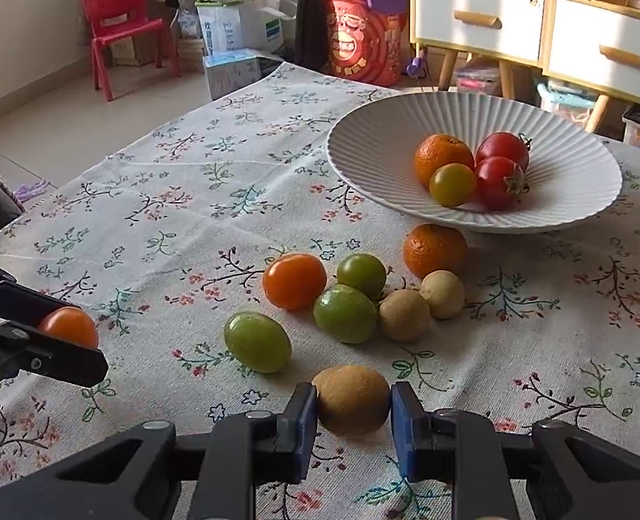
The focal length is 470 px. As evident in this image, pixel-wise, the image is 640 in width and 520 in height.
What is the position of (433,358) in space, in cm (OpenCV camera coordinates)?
(5.5, 4.8, 22.2)

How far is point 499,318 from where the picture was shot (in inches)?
9.26

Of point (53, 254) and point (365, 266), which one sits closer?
point (365, 266)

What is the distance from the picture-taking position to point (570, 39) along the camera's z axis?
3.079ft

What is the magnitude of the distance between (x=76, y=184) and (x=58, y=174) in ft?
3.226

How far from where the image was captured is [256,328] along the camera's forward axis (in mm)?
219

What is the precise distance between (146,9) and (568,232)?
2.166 m

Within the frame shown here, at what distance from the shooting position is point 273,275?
0.250m

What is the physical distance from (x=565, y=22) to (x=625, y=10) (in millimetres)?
162

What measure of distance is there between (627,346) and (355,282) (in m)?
0.154

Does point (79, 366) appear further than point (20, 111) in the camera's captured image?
No

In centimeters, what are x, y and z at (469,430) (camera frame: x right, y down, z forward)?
(2.9, 3.4, 8.5)

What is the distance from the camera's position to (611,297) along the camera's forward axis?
239 mm

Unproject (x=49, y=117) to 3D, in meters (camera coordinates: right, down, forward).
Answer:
(-1.142, -0.607, 1.670)

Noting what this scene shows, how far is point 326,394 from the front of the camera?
0.129 meters

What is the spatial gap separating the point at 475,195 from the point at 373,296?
105mm

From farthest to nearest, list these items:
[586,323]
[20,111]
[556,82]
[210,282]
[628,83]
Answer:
1. [20,111]
2. [556,82]
3. [628,83]
4. [210,282]
5. [586,323]

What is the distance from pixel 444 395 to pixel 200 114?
0.420 m

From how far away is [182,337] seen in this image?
24.9 cm

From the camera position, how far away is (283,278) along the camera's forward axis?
0.248 meters

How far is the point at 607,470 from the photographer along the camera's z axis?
0.067 meters

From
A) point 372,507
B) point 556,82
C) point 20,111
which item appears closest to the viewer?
point 372,507

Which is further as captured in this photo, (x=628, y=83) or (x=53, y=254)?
(x=628, y=83)
